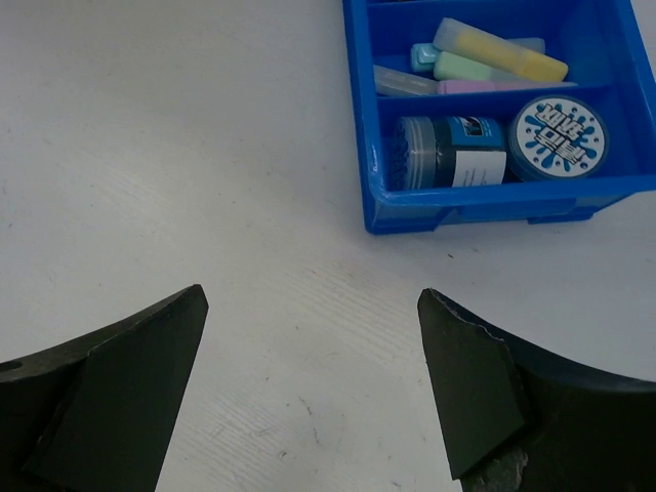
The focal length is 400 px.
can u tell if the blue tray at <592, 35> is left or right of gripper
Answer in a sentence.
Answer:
Relative to the gripper, the blue tray at <592, 35> is on the right.
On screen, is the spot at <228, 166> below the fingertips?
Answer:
No.
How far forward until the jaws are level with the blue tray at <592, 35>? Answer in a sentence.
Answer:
Only counting the approach direction, the blue tray at <592, 35> is forward of the fingertip plane by 242 mm.
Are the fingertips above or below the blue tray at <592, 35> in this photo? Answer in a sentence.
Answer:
In the photo, the fingertips are below the blue tray at <592, 35>.
